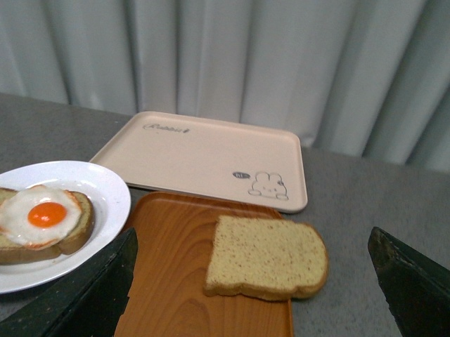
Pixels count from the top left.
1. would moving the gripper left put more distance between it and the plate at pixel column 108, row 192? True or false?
False.
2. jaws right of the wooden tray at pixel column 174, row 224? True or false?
True.
